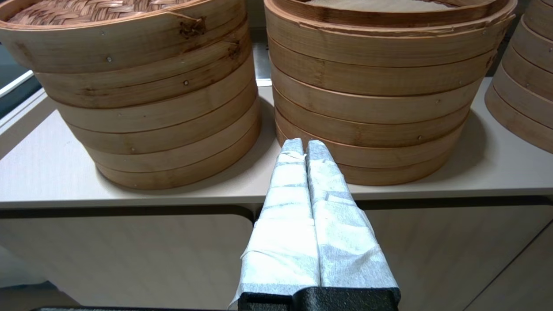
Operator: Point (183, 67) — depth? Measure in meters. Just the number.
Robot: 0.280
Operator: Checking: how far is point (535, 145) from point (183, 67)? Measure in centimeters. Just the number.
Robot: 45.6
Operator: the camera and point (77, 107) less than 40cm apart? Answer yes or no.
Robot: Yes.
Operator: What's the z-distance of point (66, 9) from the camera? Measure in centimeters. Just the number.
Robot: 28.6
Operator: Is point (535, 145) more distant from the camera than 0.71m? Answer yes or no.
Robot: No.
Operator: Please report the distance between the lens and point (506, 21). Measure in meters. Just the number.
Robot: 0.256
